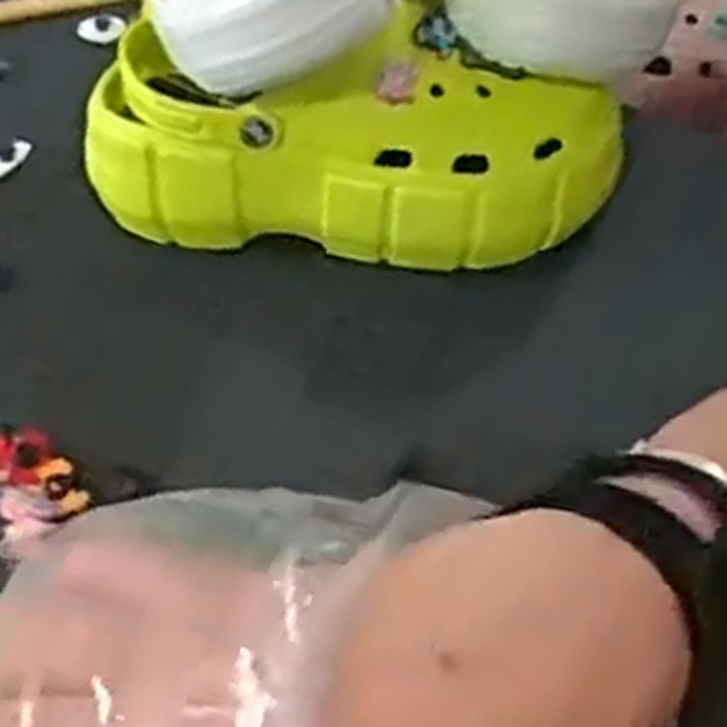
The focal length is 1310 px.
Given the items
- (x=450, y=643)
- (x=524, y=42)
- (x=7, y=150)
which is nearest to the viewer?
(x=450, y=643)

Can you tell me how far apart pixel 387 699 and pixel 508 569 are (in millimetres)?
43

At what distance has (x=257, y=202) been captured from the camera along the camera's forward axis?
2.064 feet

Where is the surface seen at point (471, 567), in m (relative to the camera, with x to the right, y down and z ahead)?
(0.023, 0.045, 0.294)

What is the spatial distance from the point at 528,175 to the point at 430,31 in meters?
0.09

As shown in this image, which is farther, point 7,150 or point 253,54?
point 7,150

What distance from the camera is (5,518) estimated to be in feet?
1.69

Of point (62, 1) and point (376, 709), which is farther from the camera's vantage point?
point (62, 1)

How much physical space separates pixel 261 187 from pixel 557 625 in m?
0.37

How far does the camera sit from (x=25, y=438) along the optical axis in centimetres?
54.6

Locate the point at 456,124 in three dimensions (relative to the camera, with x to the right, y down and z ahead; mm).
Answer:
(44, -112, 611)

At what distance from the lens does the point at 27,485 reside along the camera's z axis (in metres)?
0.54

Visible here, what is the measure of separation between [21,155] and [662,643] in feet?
1.68

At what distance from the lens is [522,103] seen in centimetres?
62.2

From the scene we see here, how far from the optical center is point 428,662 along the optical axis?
0.913ft

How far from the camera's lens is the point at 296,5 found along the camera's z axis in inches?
20.22

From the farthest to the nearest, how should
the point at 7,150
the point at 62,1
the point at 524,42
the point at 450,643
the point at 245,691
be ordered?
the point at 62,1, the point at 7,150, the point at 524,42, the point at 450,643, the point at 245,691

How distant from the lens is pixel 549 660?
0.29m

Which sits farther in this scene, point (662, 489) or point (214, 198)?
point (214, 198)

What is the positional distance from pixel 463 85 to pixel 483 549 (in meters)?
0.36

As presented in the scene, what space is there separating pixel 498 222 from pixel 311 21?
14.6cm

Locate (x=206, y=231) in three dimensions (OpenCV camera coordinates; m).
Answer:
(-0.078, -0.066, 0.645)

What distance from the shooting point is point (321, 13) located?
522mm
